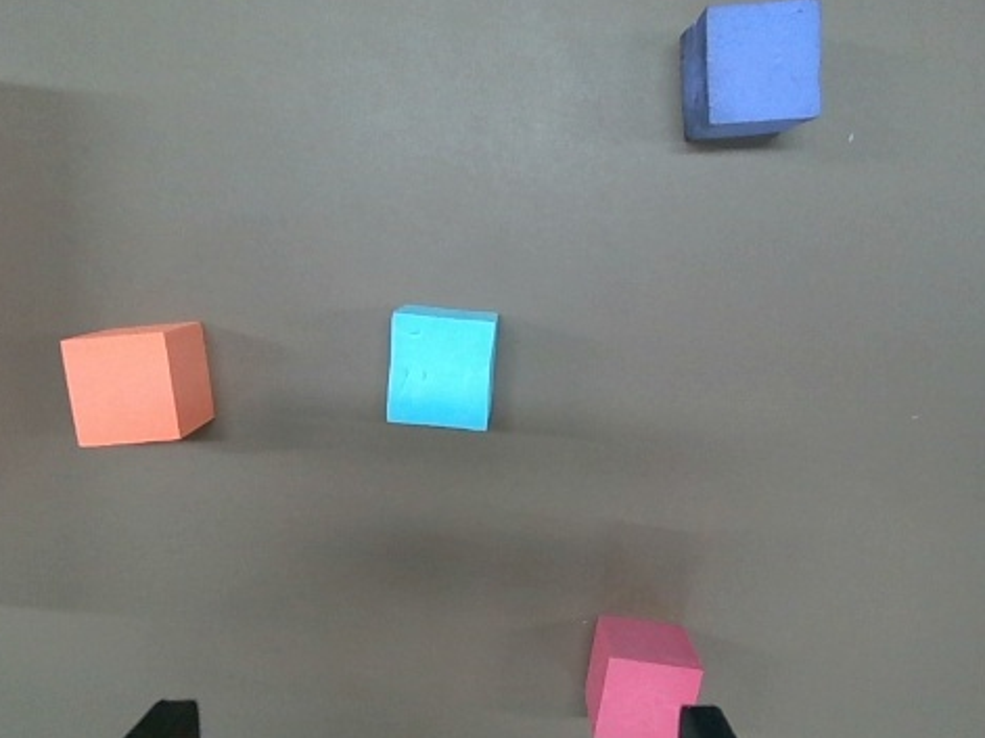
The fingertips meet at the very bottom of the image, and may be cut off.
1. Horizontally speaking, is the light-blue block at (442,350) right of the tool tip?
Nope.
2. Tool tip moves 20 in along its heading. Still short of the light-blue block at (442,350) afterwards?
Nope.
